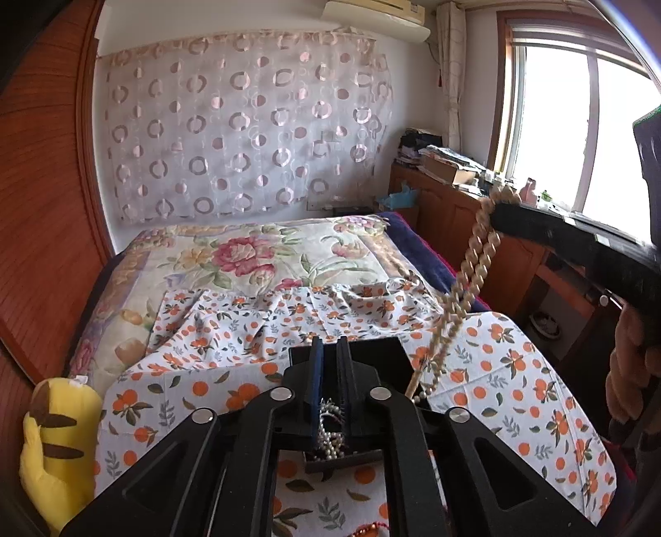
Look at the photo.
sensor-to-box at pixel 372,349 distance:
0.28 meters
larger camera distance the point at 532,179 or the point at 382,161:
the point at 382,161
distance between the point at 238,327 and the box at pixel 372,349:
0.49 meters
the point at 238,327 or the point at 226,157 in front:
the point at 238,327
